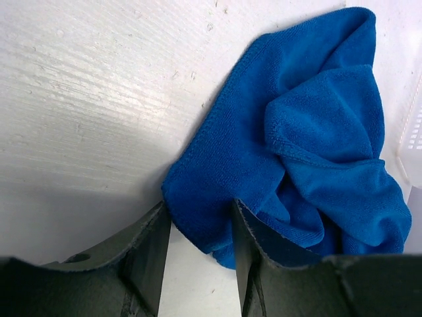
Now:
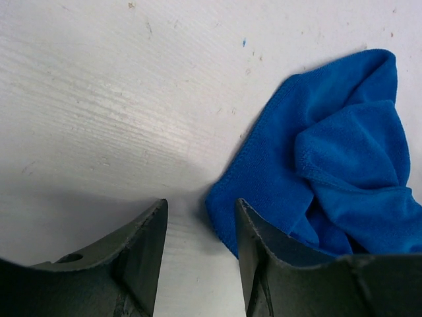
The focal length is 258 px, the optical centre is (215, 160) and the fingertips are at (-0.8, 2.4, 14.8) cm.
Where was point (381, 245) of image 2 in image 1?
[352, 220]
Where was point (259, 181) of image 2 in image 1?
[224, 158]
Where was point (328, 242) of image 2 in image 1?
[300, 219]
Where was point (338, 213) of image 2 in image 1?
[310, 189]
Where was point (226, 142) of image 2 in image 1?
[185, 113]
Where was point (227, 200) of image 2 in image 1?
[187, 182]
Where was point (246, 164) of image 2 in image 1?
[209, 139]
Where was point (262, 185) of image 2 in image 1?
[227, 164]
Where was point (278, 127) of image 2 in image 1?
[246, 95]
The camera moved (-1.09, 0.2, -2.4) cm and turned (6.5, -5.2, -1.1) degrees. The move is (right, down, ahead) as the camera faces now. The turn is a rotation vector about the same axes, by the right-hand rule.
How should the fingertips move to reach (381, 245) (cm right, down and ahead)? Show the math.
Same point in image 1: (352, 220)
Lens distortion: small
Without the rotation = (352, 220) rotated by (-6.5, 5.2, 1.1) degrees = (388, 259)
Disparity in y = 259 - 245 = 14 px
Pixels from centre = 259 - 160 = 99 px
Depth = (focal length × move down - pixels from centre × move ahead) / disparity = (258 × 0.2 - 99 × (-2.4)) / 14 = (51.6 - (-237.6)) / 14 = 289.2 / 14 = 20.7 cm
Right of the camera ≈ 13.5 cm
Down from the camera ≈ 6.9 cm
From the fingertips = (right, down, depth) - fingertips = (13.5, 6.9, 20.7) - (-0.8, 2.4, 14.8) = (14.3, 4.5, 5.9) cm
Between the fingers? no
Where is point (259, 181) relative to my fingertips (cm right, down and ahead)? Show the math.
Same point in image 1: (224, 158)
Lens distortion: small
Without the rotation = (224, 158) rotated by (-6.5, 5.2, 1.1) degrees = (247, 188)
Disparity in x = 247 - 259 = -12 px
Pixels from centre = 247 - 215 = 32 px
Depth = (focal length × move right - pixels from centre × move ahead) / disparity = (258 × (-1.09) - 32 × (-2.4)) / (-12) = (-281.22 - (-76.8)) / (-12) = -204.42 / (-12) = 17.0 cm
Right of the camera = (x - centre x) × depth / focal length = (259 - 215) × 17.0 / 258 = 2.9 cm
Down from the camera = (y - centre y) × depth / focal length = (181 - 160) × 17.0 / 258 = 1.4 cm
From the fingertips = (right, down, depth) - fingertips = (2.9, 1.4, 17.0) - (-0.8, 2.4, 14.8) = (3.7, -1.0, 2.2) cm
Between the fingers? no
